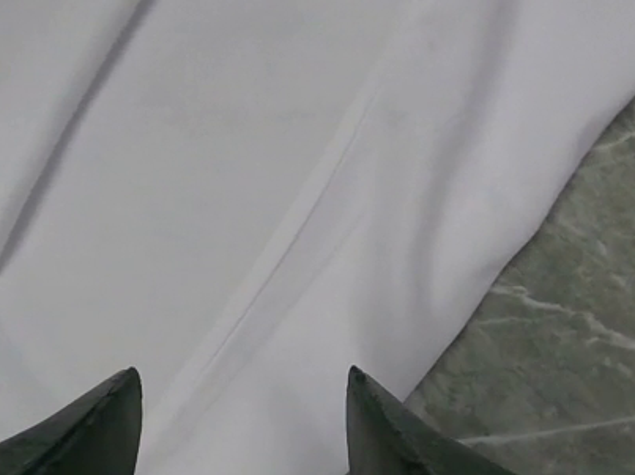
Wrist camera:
**Quick one: lateral offset from the jaws to the white cloth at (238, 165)? Answer in a sentence.**
Compared with the fingertips, the white cloth sits off to the side by 0.5 cm to the left.

**How far ahead of your fingertips is the white cloth, counting only the way the gripper faces? Answer in a sentence.**
Along the tool axis, the white cloth sits beyond the tool tip by 11.1 cm.

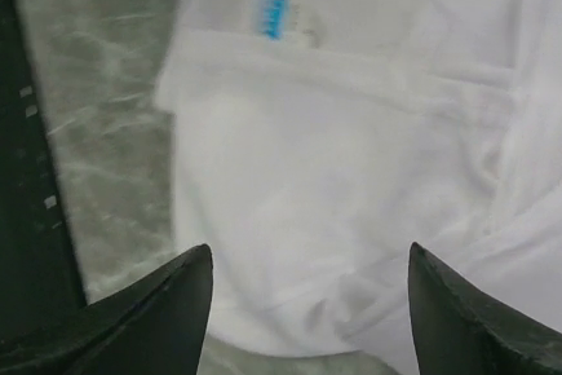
**Quick one: lateral offset from the jaws to the white cloth at (512, 107)? Answer in a sentence.**
Compared with the fingertips, the white cloth at (512, 107) sits off to the side by 8.0 cm to the right.

**How far ahead of your fingertips is the white cloth at (512, 107), counting only the way the gripper faces? Answer in a sentence.**
Along the tool axis, the white cloth at (512, 107) sits beyond the tool tip by 7.8 cm.

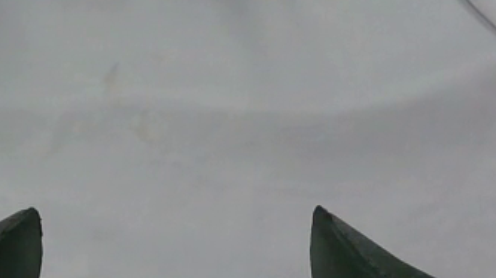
**Quick one: lateral offset from the jaws to the white cloth at (149, 30)? Answer in a sentence.**
Compared with the fingertips, the white cloth at (149, 30) sits off to the side by 2.1 cm to the left.

**How far ahead of your fingertips is the white cloth at (149, 30), counting only the way the gripper faces? Answer in a sentence.**
Along the tool axis, the white cloth at (149, 30) sits beyond the tool tip by 18.2 cm.

